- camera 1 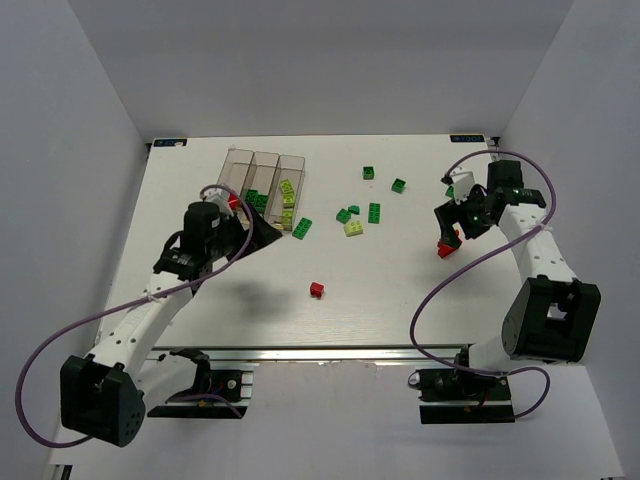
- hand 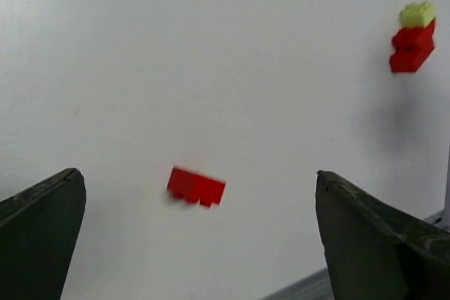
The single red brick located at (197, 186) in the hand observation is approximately 23 millimeters in width.
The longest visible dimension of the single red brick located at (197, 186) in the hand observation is 45 millimeters.
